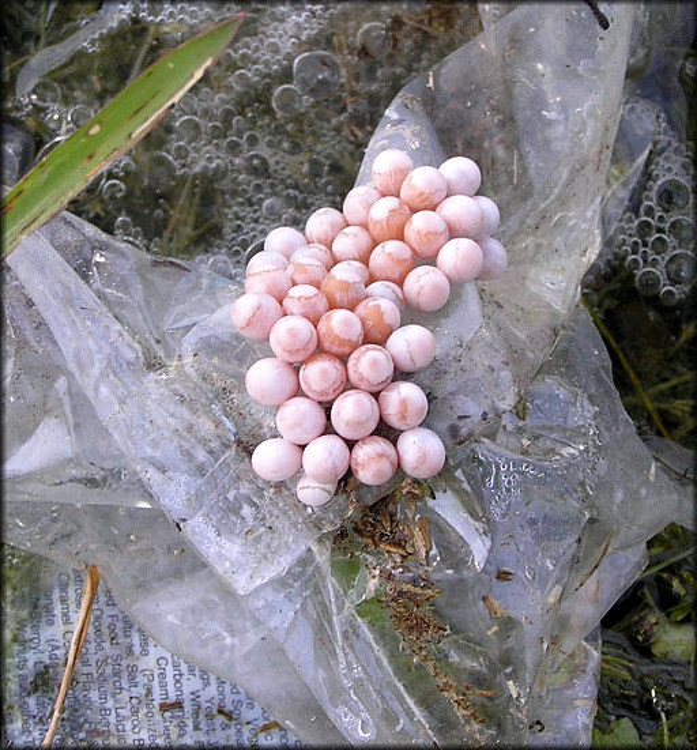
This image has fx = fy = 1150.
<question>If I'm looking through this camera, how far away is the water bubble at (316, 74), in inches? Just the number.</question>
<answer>5.4</answer>
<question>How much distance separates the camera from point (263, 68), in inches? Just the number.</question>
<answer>5.4</answer>
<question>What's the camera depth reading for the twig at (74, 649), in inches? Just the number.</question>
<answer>4.8</answer>
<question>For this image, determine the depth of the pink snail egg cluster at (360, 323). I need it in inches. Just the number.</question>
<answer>4.0</answer>
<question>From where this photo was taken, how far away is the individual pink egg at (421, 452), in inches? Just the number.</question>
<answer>4.0</answer>
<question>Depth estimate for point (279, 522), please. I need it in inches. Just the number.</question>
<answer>4.3</answer>
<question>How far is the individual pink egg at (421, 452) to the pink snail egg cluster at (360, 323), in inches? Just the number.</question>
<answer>0.5</answer>
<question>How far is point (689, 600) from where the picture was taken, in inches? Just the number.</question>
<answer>5.2</answer>
